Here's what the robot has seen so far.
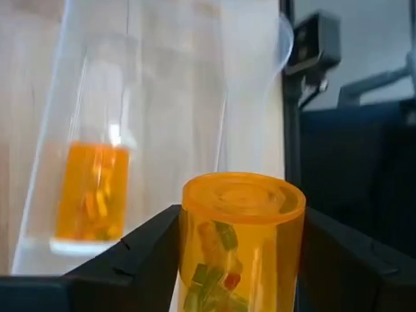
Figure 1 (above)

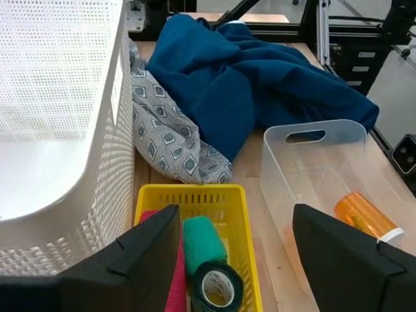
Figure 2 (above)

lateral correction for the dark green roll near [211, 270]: left
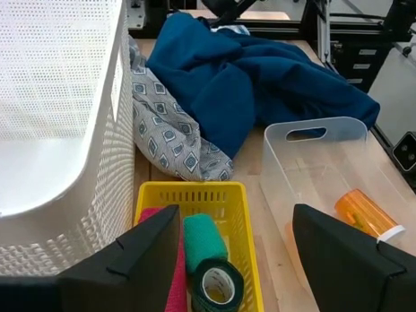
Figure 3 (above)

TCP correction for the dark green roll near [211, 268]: left: 0.4 in, down: 4.8 in
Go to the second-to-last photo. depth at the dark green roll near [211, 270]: 10.0 in
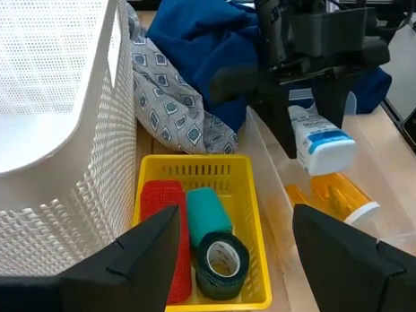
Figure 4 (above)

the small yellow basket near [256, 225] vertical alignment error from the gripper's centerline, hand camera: down: 3.3 in
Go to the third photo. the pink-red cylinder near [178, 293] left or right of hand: left
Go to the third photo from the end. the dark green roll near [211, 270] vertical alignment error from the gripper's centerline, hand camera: down: 4.7 in
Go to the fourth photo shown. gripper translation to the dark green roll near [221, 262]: left: 0.1 in, down: 4.5 in, forward: 4.6 in
